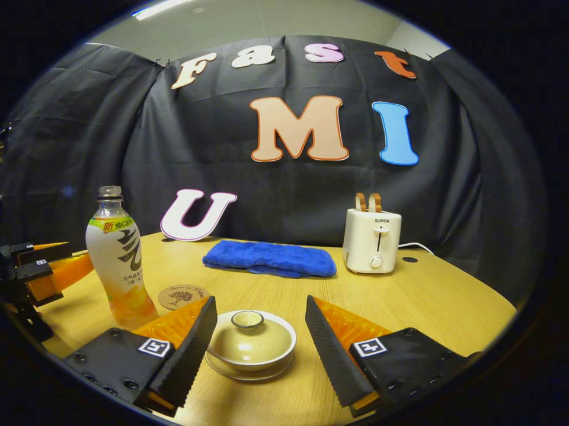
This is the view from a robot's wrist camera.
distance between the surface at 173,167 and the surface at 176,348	97.1cm.
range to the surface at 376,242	41.3cm.
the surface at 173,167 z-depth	81.8cm.
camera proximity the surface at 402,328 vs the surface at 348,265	The surface at 402,328.
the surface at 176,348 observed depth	5.9cm.
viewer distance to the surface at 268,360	10.2cm.
